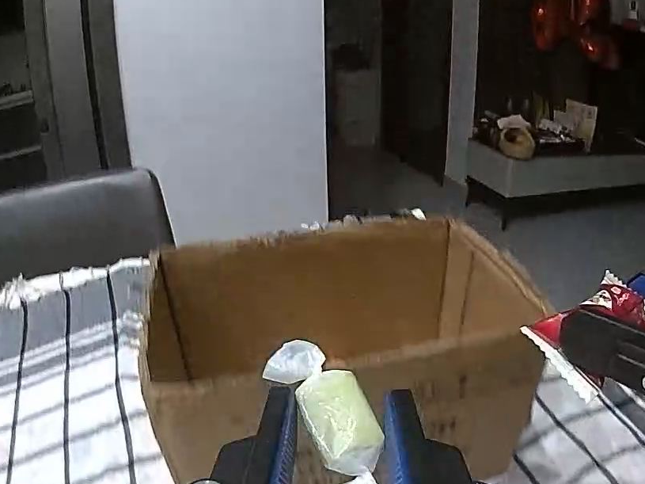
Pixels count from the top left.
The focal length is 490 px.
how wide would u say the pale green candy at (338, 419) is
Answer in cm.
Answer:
1.7 cm
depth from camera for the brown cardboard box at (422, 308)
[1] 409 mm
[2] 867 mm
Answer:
1
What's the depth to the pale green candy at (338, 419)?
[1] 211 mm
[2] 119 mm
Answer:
2
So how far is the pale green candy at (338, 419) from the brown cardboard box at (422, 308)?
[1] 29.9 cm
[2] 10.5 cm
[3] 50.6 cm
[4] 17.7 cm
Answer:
1
